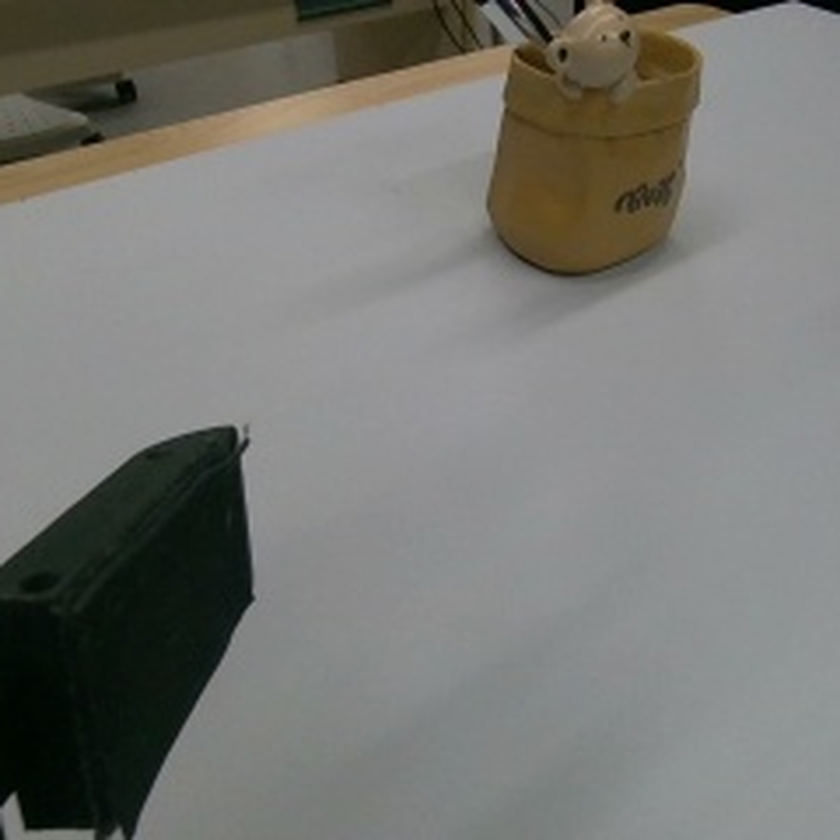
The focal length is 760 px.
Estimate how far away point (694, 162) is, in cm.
40.6
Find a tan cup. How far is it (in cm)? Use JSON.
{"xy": [589, 159], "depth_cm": 28.7}
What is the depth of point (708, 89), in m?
0.485
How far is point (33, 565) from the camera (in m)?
0.063
